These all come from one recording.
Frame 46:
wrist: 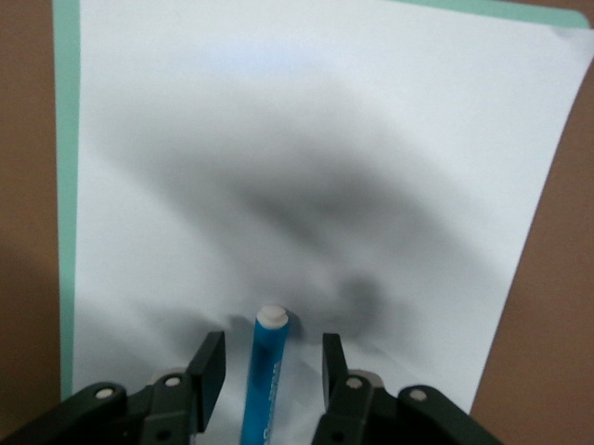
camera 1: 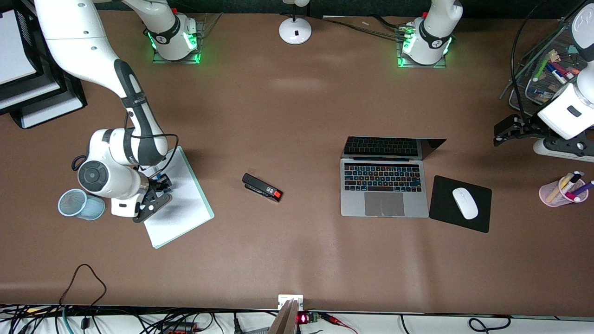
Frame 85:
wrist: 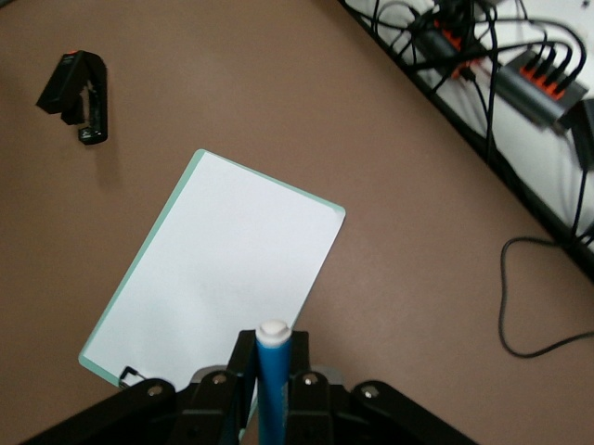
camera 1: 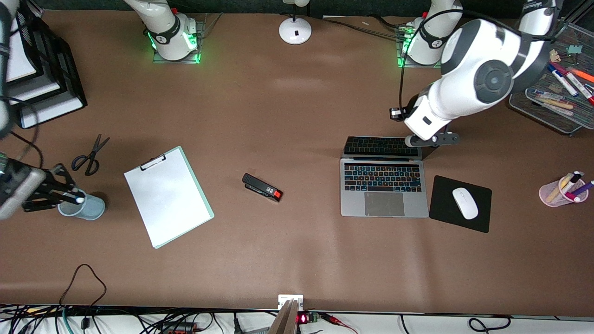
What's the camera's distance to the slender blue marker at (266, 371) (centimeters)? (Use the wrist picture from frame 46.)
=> Relative to the camera, the slender blue marker at (266, 371) sits at a depth of 17.4 centimetres.
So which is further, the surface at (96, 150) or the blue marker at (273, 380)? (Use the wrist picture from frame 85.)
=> Of the two, the surface at (96, 150) and the blue marker at (273, 380), the farther is the surface at (96, 150).
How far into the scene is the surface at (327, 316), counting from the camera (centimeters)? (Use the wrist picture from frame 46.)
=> The z-distance from the camera to the surface at (327, 316) is 17.8 centimetres.
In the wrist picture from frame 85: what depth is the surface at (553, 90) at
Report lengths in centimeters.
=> The surface at (553, 90) sits 42.5 centimetres from the camera.
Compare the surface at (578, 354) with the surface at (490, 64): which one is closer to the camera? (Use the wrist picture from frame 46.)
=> Weighing the surface at (578, 354) against the surface at (490, 64) for camera distance, the nearer is the surface at (490, 64).
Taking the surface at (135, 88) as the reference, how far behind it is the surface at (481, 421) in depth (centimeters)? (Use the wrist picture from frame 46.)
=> From the camera, the surface at (481, 421) is more distant than the surface at (135, 88) by 2.8 centimetres.
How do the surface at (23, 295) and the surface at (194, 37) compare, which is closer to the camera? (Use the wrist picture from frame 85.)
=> Of the surface at (23, 295) and the surface at (194, 37), the lower depth value goes to the surface at (23, 295).
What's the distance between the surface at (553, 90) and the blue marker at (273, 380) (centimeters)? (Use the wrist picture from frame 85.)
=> Measured point to point, the surface at (553, 90) and the blue marker at (273, 380) are 47.6 centimetres apart.
